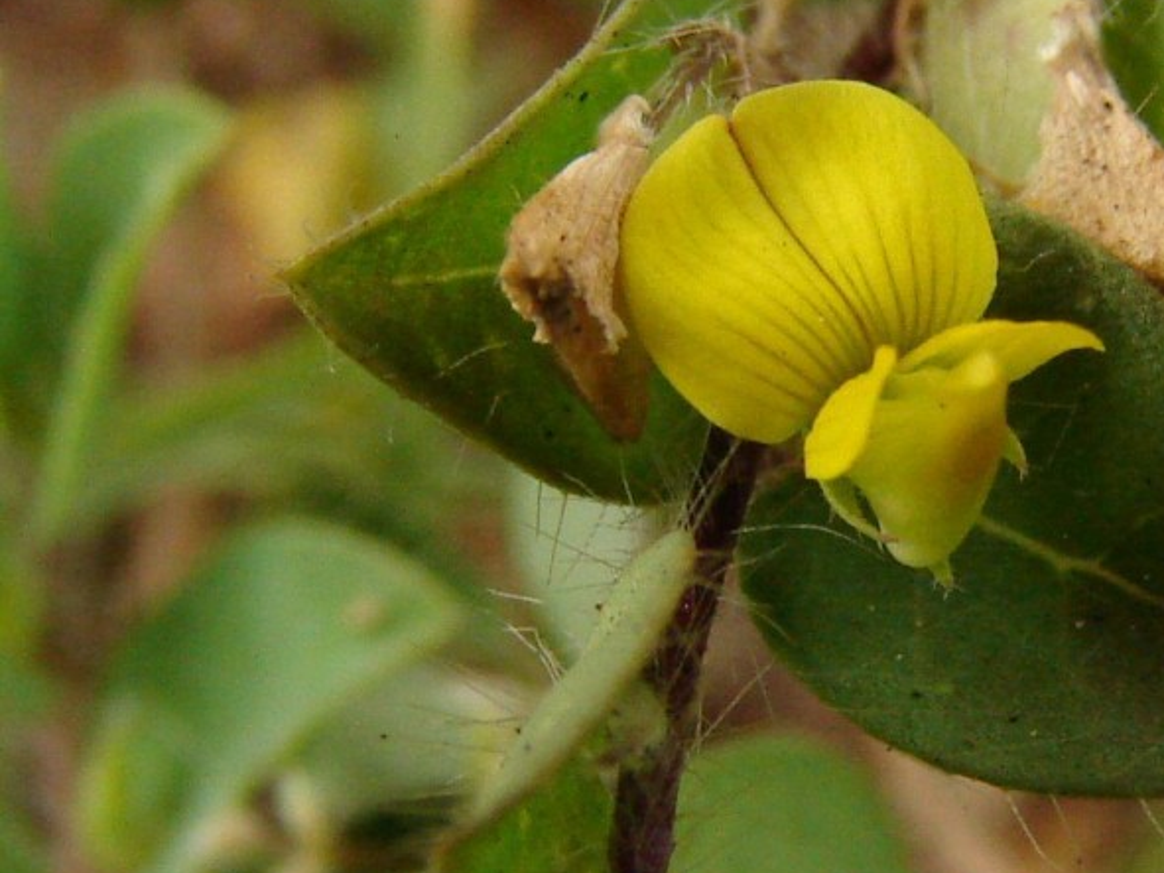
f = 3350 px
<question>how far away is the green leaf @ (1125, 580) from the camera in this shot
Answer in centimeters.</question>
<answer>Roughly 7.5cm.</answer>
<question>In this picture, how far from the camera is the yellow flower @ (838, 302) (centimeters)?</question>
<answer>It's roughly 7.3cm from the lens.</answer>
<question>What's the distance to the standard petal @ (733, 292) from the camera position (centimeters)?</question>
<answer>The standard petal @ (733, 292) sits about 7.3cm away.</answer>
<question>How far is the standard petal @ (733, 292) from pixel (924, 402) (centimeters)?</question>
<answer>About 0.5cm apart.</answer>
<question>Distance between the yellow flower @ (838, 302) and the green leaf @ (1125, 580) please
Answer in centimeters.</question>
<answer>It's about 0.9cm.</answer>
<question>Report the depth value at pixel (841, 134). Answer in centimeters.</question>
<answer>About 7.3cm.</answer>
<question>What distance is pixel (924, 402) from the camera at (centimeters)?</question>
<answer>The camera is 7.0cm from pixel (924, 402).</answer>
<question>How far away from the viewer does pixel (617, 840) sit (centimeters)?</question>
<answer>It's roughly 7.3cm from the lens.</answer>
